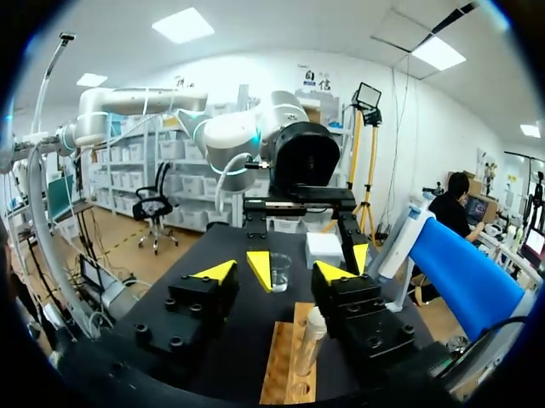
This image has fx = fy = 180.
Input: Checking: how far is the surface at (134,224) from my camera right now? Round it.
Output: 2.1 m
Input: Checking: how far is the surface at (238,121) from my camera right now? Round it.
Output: 0.3 m
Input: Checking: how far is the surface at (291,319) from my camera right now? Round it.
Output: 0.3 m
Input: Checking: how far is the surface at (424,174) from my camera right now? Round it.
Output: 2.1 m
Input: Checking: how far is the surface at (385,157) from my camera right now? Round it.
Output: 2.1 m
